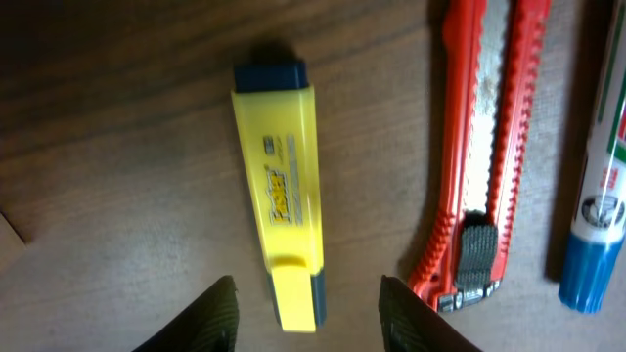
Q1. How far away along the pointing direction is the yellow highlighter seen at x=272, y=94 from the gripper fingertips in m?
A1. approx. 0.024 metres

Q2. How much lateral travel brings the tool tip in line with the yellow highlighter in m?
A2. left 0.011 metres

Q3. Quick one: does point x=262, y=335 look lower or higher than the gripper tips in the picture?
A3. lower

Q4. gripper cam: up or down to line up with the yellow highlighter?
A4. up

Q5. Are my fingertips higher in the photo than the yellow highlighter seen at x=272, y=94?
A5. no

